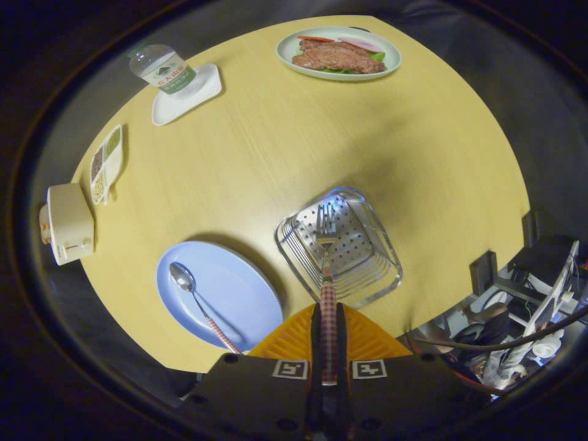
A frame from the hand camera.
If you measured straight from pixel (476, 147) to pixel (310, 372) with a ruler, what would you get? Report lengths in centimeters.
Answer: Estimated: 38.7 centimetres.
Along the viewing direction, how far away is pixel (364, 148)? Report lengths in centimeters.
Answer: About 23.4 centimetres from the camera.
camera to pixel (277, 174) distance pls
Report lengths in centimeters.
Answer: The depth is 25.1 centimetres.
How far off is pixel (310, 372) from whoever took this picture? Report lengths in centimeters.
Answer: The depth is 5.8 centimetres.
